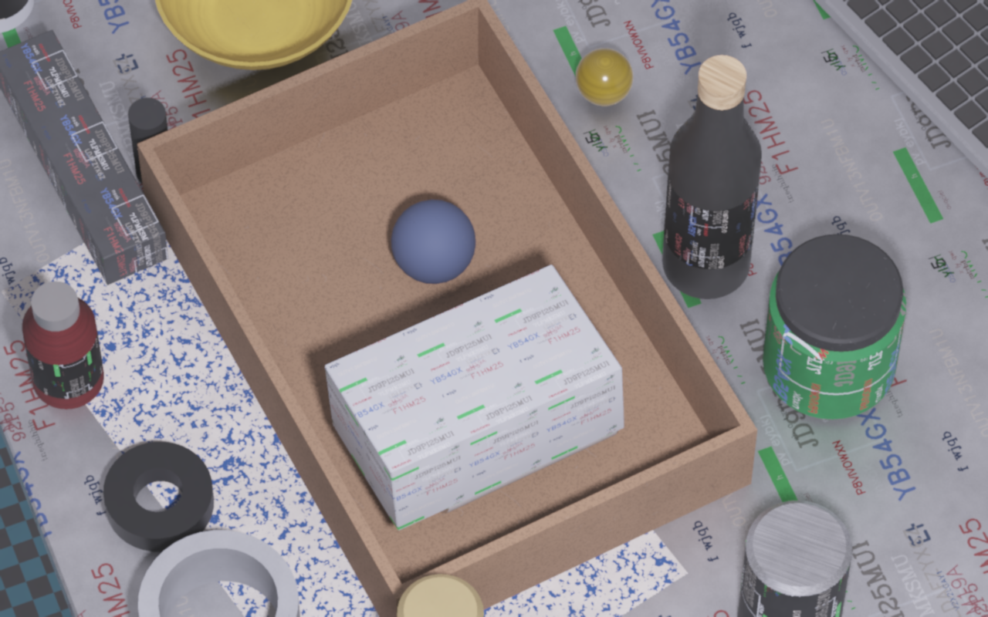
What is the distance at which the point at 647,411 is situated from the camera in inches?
111.16

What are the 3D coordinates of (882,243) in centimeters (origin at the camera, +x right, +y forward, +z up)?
(26.4, 289.2, 4.4)

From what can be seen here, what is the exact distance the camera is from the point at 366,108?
293.3 cm

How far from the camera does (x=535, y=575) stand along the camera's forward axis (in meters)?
2.750

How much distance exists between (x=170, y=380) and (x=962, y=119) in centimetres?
57.1

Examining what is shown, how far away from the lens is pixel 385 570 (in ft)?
8.809

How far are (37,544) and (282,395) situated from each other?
3.555 feet

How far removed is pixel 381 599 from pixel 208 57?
1.400 ft

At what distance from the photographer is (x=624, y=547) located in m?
2.777

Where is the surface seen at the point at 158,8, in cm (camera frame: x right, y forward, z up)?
(-23.1, 293.7, 20.7)

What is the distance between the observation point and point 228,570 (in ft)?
9.022

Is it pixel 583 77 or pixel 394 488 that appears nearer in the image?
pixel 394 488

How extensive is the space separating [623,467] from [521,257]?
6.82 inches

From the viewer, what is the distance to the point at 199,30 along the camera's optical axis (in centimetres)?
296.7

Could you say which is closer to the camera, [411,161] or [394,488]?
[394,488]

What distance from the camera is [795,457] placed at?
281.0cm
